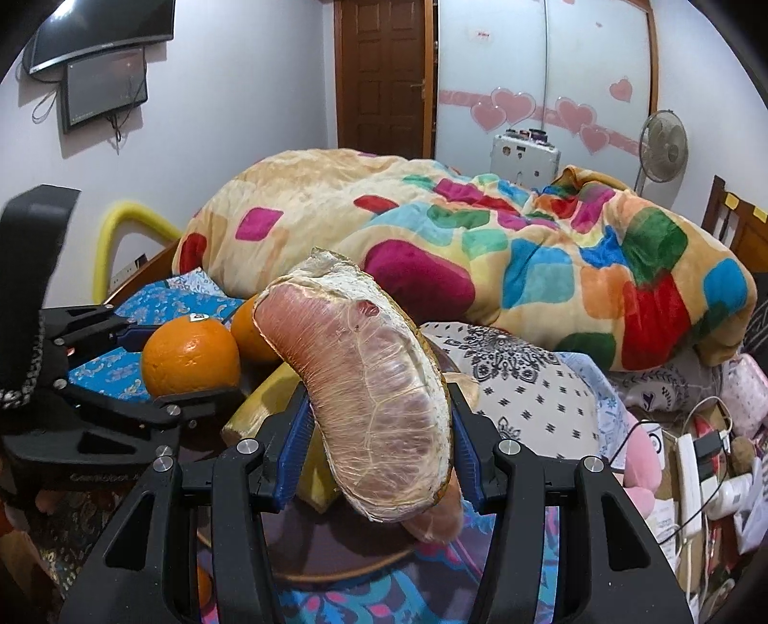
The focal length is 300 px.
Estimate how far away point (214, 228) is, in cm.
58.1
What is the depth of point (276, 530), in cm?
11.5
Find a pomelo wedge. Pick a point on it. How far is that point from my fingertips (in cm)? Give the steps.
Where the fingertips would meet: at (377, 400), depth ~ 12.9 cm
Pomelo wedge: at (370, 384), depth ~ 9.6 cm
Forward = object depth - fingertip depth = 9.6 - 12.9 = -3.3 cm
Right of the fingertips ~ -0.3 cm
Down from the fingertips ~ -1.5 cm
Distance = sqrt(forward**2 + right**2 + down**2) = sqrt((-3.3)**2 + (-0.3)**2 + (-1.5)**2) = 3.6 cm
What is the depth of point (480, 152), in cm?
159.2
